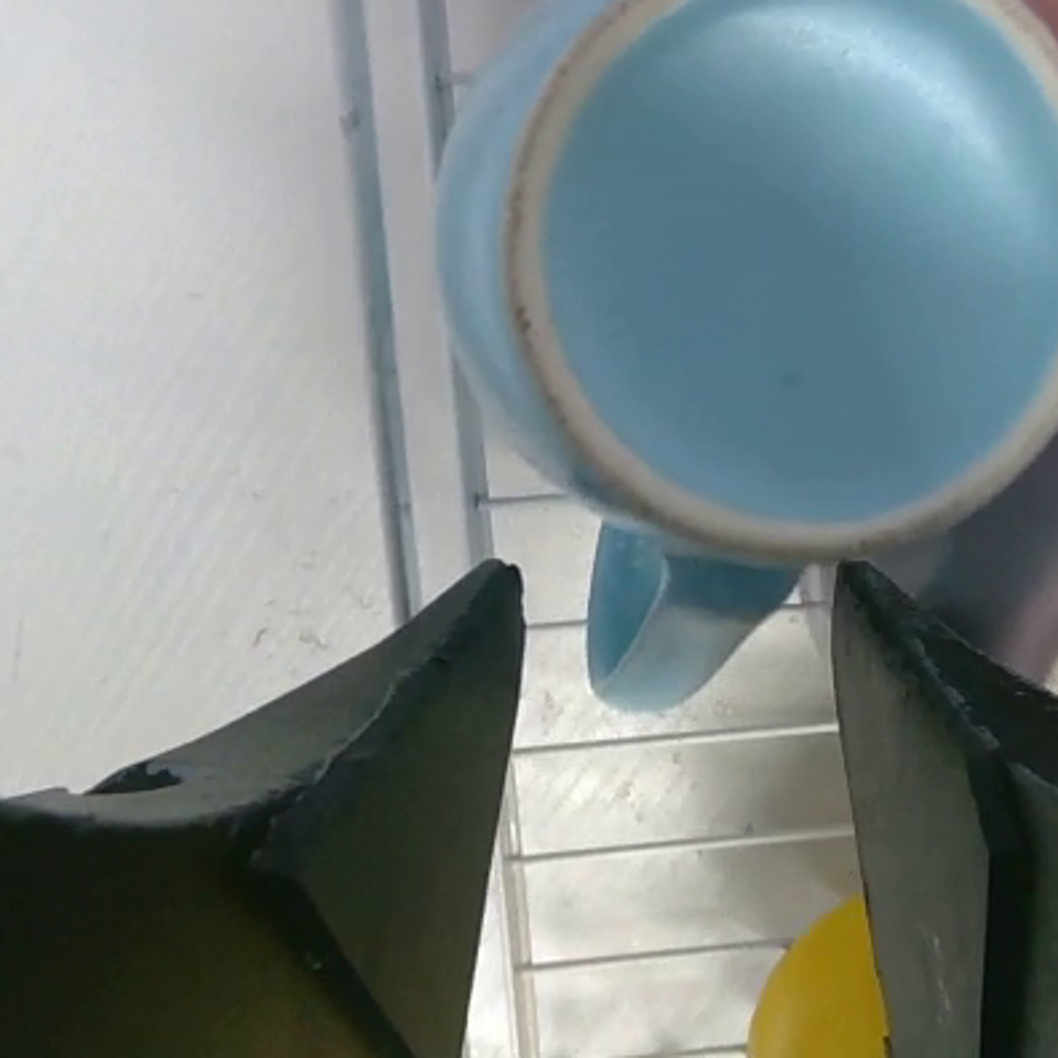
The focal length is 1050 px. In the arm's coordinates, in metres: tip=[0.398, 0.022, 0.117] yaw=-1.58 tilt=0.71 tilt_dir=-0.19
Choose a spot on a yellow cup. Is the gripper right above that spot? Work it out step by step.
Yellow cup: pixel (821, 1029)
Going straight down, the gripper lands at: (624, 454)
Offset right in the picture: about 0.035 m
Offset up in the picture: about -0.115 m
Picture right, in the arm's axes = (cos(yaw), sin(yaw)) = (cos(-1.58), sin(-1.58)) = (-0.009, -1.000)
Picture up, in the arm's axes = (-sin(yaw), cos(yaw)) = (1.000, -0.009)
Move = offset right * picture right + offset up * picture up = 0.035 * (-0.009, -1.000) + (-0.115) * (1.000, -0.009) = (-0.115, -0.034) m
New position = tip + move = (0.398, 0.022) + (-0.115, -0.034) = (0.283, -0.012) m
Distance to move = sqrt((-0.115)^2 + (-0.034)^2) = 0.120 m
Lined up (within 0.02 m)? 0.120 >= 0.02, so no
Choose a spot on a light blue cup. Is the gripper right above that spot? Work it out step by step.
Light blue cup: pixel (778, 241)
Going straight down, the gripper lands at: (624, 454)
Offset right in the picture: about 0.004 m
Offset up in the picture: about 0.046 m
Picture right, in the arm's axes = (cos(yaw), sin(yaw)) = (cos(-1.58), sin(-1.58)) = (-0.009, -1.000)
Picture up, in the arm's axes = (-sin(yaw), cos(yaw)) = (1.000, -0.009)
Move = offset right * picture right + offset up * picture up = 0.004 * (-0.009, -1.000) + 0.046 * (1.000, -0.009) = (0.046, -0.004) m
New position = tip + move = (0.398, 0.022) + (0.046, -0.004) = (0.444, 0.018) m
Distance to move = sqrt(0.046^2 + (-0.004)^2) = 0.046 m
Lined up (within 0.02 m)? 0.046 >= 0.02, so no
